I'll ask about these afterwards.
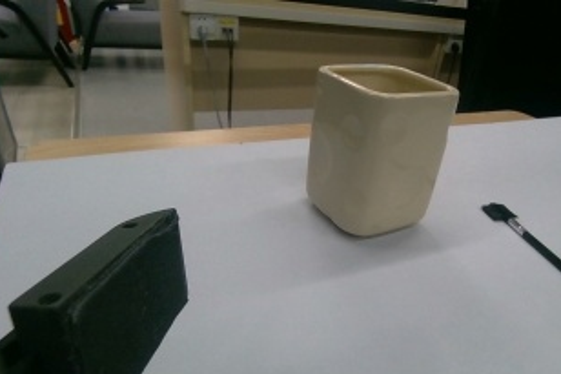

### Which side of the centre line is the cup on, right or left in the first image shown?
right

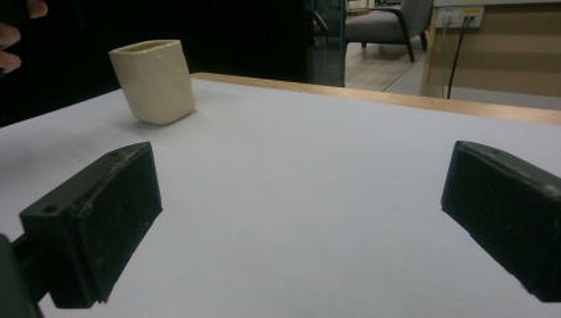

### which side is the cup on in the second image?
left

